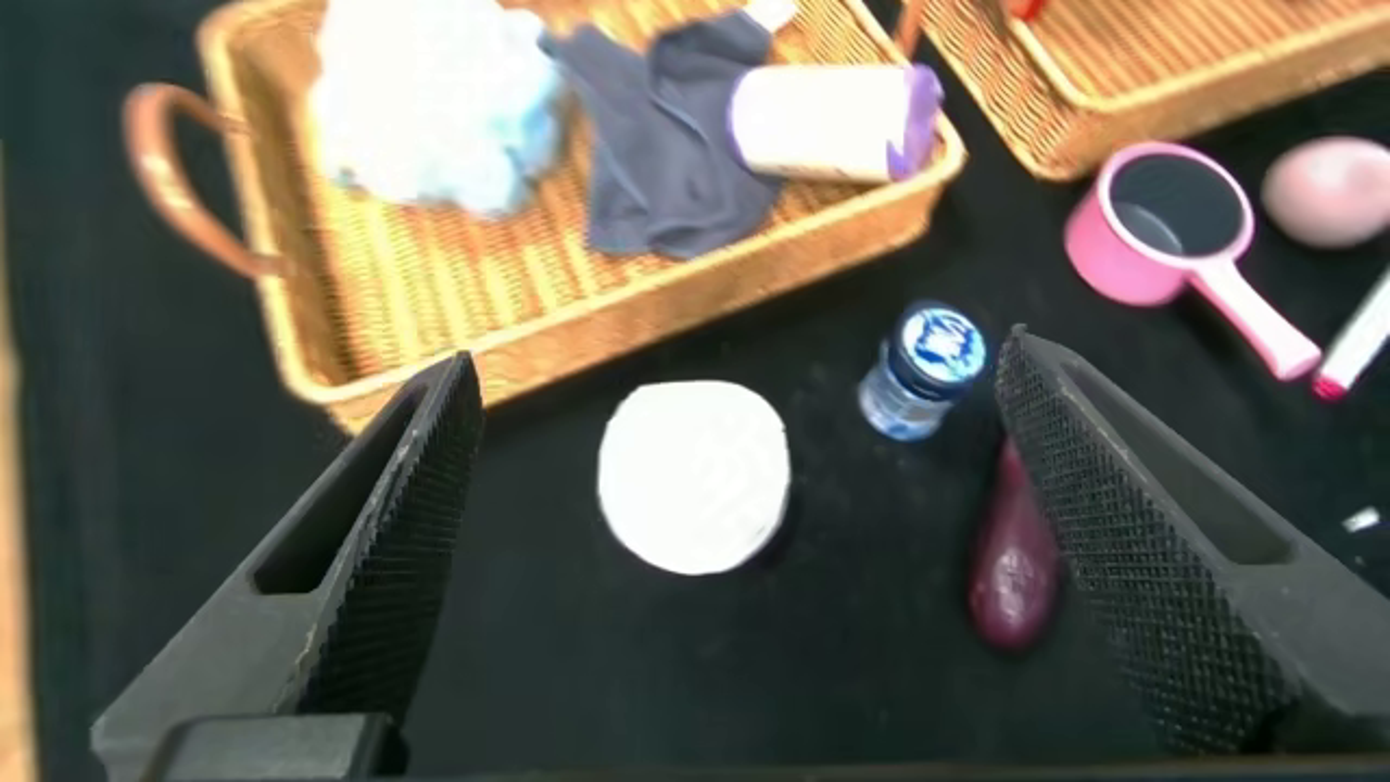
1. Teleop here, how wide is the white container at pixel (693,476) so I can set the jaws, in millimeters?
Roughly 106 mm.
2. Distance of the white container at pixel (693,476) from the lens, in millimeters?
Roughly 379 mm from the viewpoint.
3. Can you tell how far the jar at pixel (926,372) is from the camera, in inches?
It's roughly 13.4 in from the lens.
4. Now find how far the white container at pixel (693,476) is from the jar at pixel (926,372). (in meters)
About 0.131 m, straight-line.
